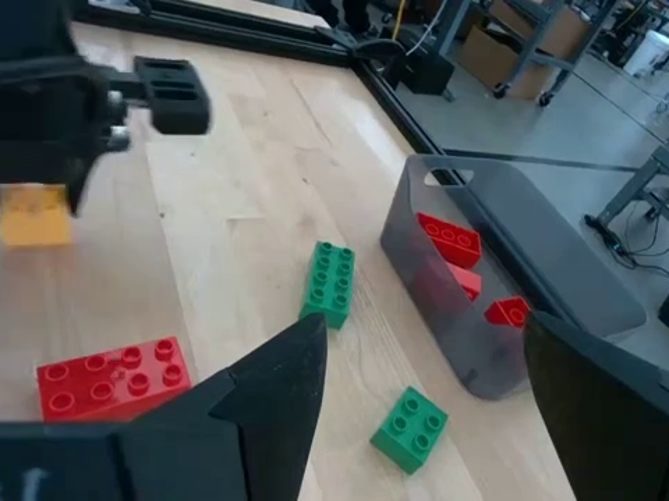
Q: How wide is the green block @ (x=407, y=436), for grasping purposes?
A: roughly 3.1cm
